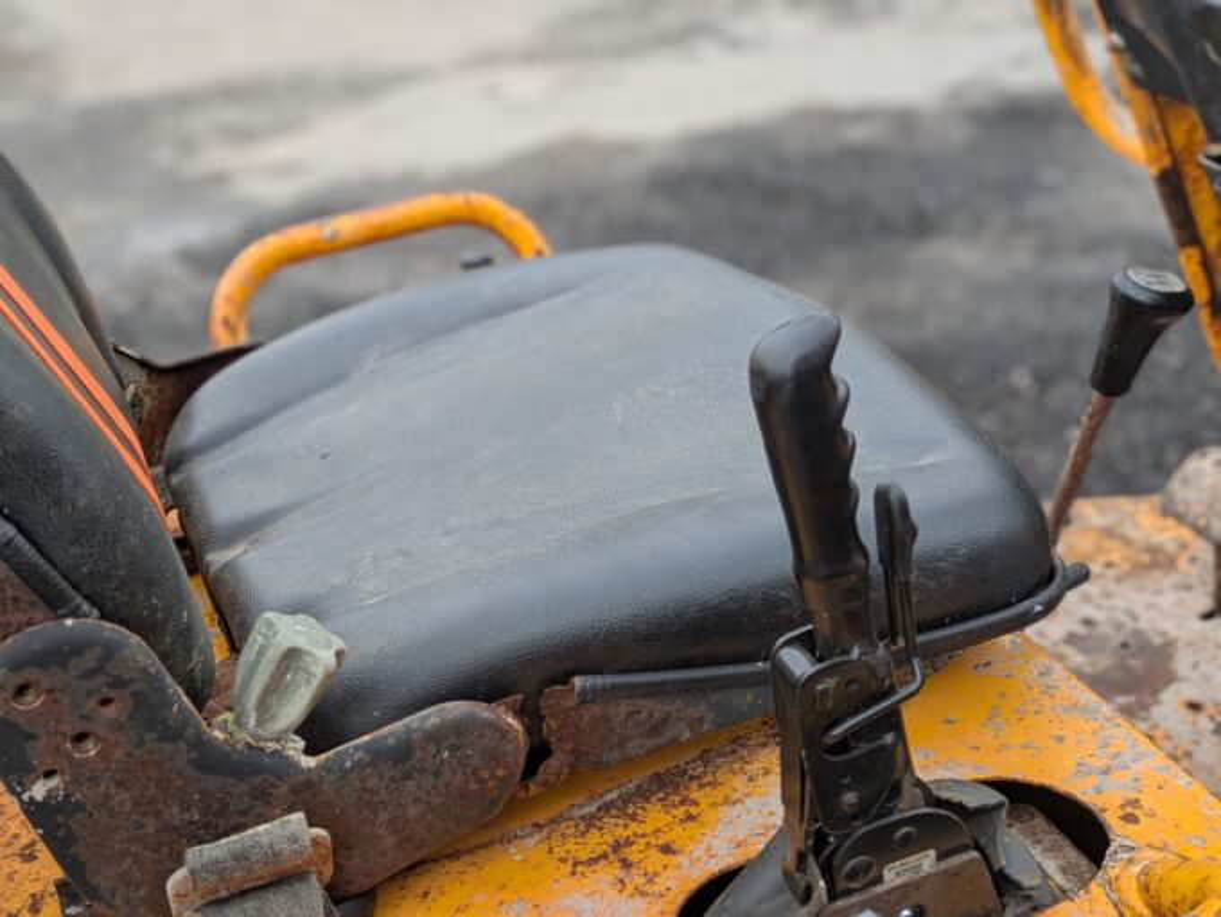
- the black vinyl seat cushion major axis length: 43cm.
- the black ribbed lever grip_width: 3cm.
- the black ribbed lever grip depth estimate: 102cm.
- farther from camera (the orange painted handle bar at 360,235 vs the vertical lever rod): The orange painted handle bar.
- distance from camera to the black vinyl seat cushion: 126cm.
